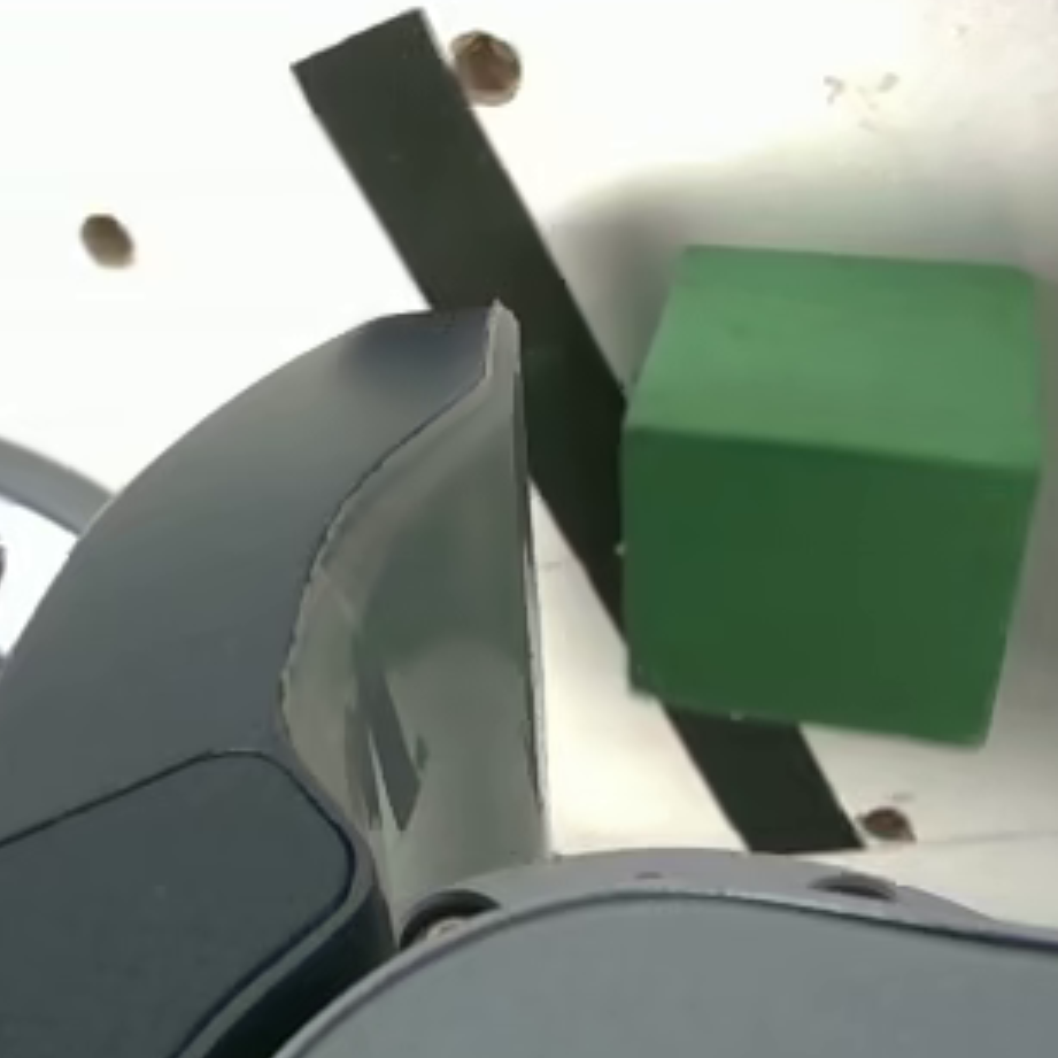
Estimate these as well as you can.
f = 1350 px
As the crow flies, the narrow black strip at pixel (384,98) to the green cube at pixel (835,408) is 69 millimetres.
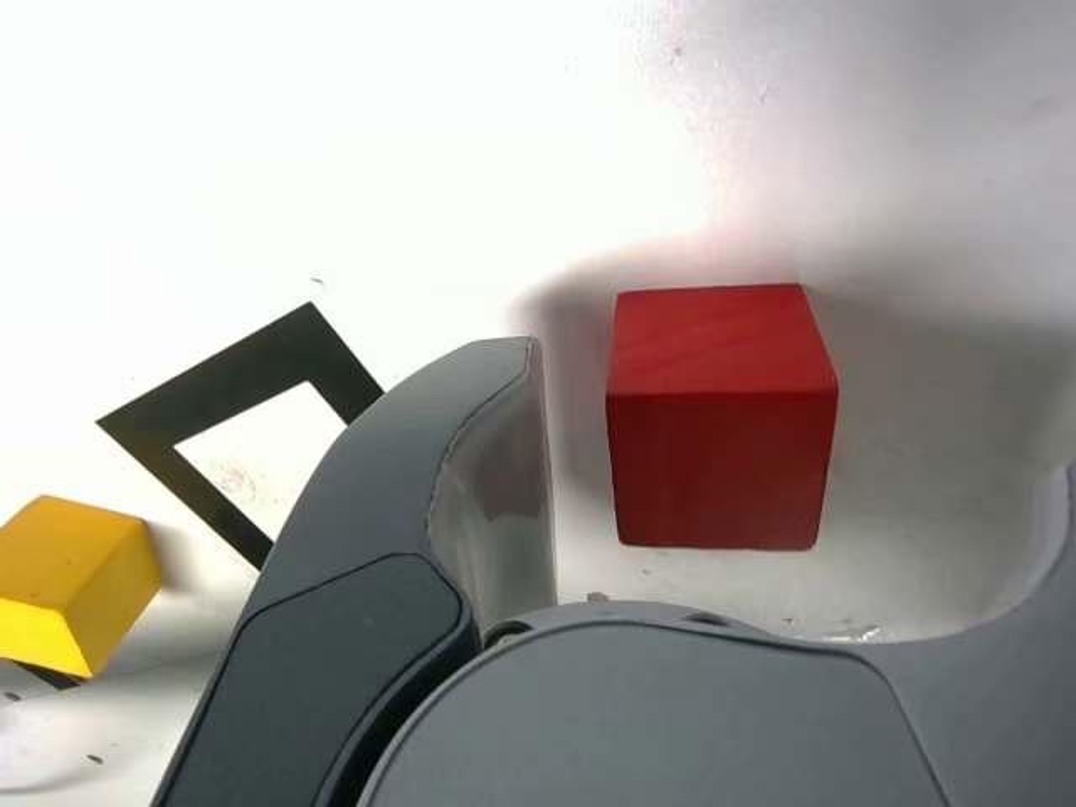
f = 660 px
As the crow flies, the narrow black strip at pixel (293,352) to the red cube at pixel (723,382) is 115 millimetres.
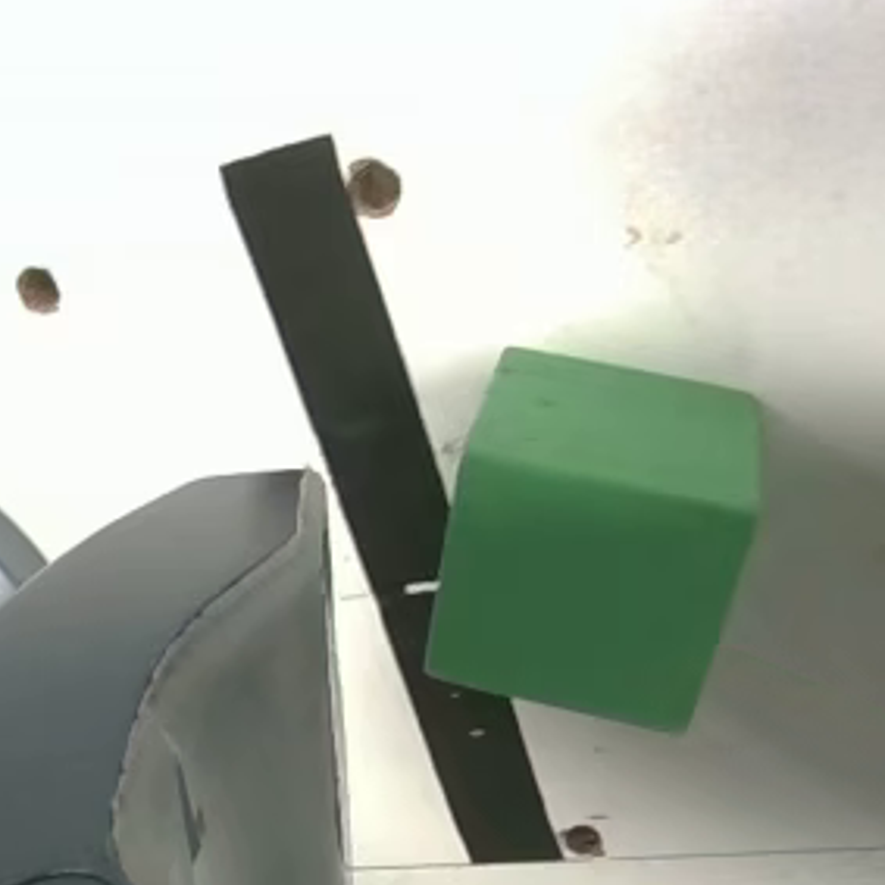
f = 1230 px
As the crow flies, the narrow black strip at pixel (289,195) to the green cube at pixel (608,476) is 71 millimetres.
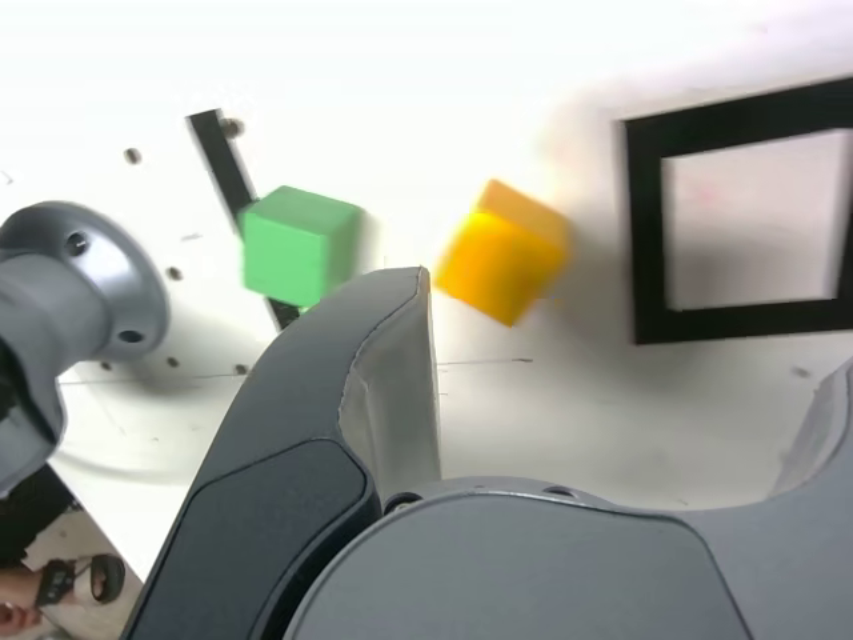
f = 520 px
As the crow flies, the green cube at pixel (300,234) to the yellow cube at pixel (508,252) is 86 millimetres.
